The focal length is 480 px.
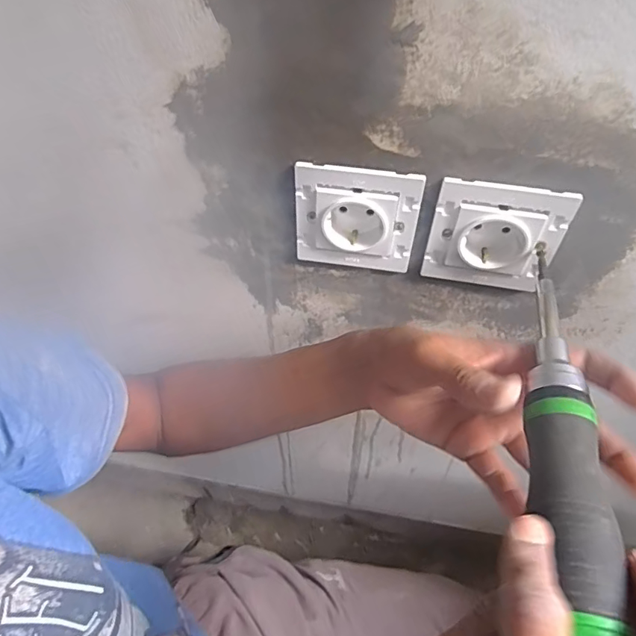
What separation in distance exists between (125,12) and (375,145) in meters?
0.16

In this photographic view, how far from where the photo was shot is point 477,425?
286mm

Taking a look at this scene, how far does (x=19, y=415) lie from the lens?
0.832 ft

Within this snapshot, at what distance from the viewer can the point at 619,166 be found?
27.6cm

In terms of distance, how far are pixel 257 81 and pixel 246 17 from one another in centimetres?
3.3

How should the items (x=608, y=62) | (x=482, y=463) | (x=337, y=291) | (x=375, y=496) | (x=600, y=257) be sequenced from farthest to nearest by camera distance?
(x=375, y=496), (x=337, y=291), (x=600, y=257), (x=482, y=463), (x=608, y=62)

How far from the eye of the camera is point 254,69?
0.27 meters

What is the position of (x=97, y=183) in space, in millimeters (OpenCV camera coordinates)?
(-162, -99, 356)

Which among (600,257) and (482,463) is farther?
(600,257)

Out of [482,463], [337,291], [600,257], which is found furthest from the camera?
[337,291]

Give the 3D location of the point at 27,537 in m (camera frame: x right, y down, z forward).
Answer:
(-0.155, 0.118, 0.259)

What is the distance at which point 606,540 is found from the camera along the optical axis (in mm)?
186

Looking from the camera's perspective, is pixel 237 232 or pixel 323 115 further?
pixel 237 232

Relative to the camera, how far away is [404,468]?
62.5 centimetres

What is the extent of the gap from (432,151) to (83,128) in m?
0.23

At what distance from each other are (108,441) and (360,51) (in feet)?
1.00

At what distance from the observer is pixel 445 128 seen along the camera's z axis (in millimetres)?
278

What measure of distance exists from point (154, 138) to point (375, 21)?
15.8cm

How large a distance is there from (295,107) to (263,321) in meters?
0.21

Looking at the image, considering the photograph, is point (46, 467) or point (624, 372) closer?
point (624, 372)

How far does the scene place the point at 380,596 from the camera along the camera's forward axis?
0.57 m

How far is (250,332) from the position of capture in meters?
0.46

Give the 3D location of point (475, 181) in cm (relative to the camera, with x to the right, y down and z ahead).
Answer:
(9.8, -8.4, 29.9)
